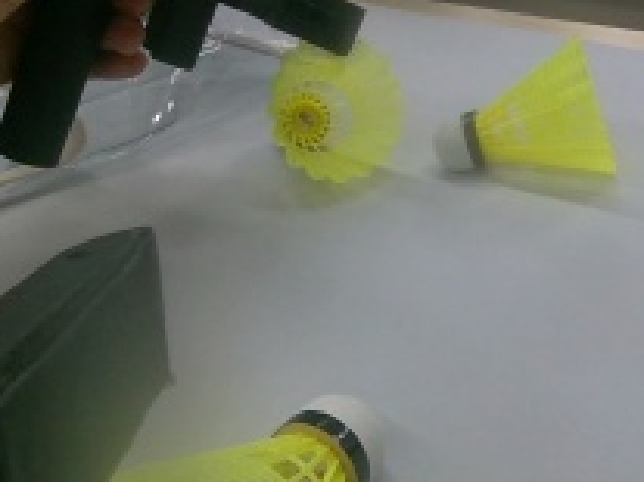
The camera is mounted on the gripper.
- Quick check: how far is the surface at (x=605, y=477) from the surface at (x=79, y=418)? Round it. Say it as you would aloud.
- Fifteen centimetres.
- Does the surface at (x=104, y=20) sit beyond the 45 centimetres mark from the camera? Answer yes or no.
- No.
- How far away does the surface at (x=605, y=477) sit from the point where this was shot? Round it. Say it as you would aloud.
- Seventeen centimetres.
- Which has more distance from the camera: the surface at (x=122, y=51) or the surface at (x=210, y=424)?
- The surface at (x=122, y=51).
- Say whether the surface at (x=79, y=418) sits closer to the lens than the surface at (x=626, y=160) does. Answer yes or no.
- Yes.
